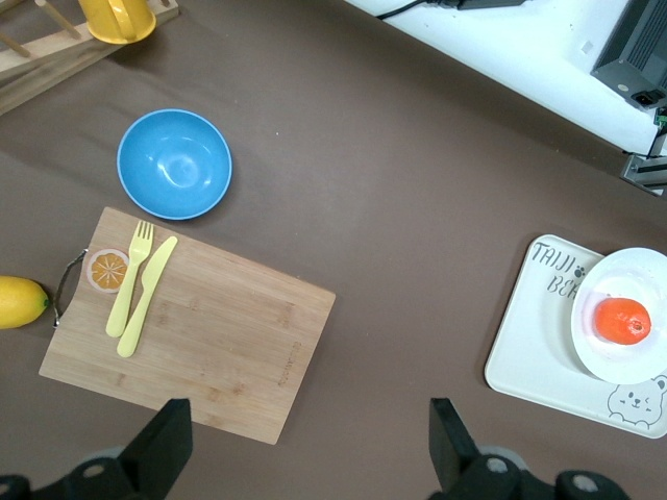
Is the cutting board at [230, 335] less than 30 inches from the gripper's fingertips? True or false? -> True
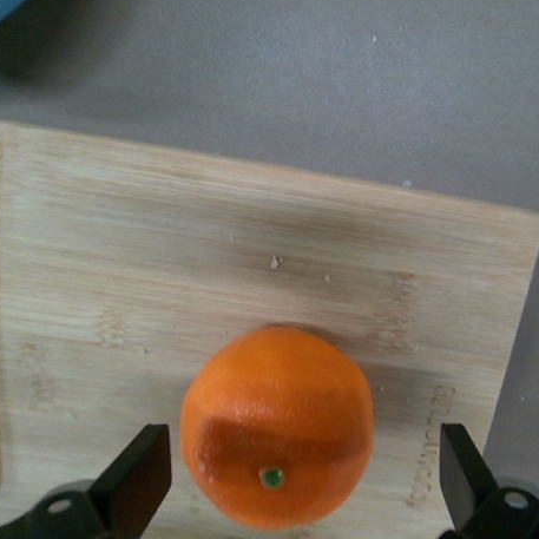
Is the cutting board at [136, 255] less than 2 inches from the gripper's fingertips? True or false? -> False
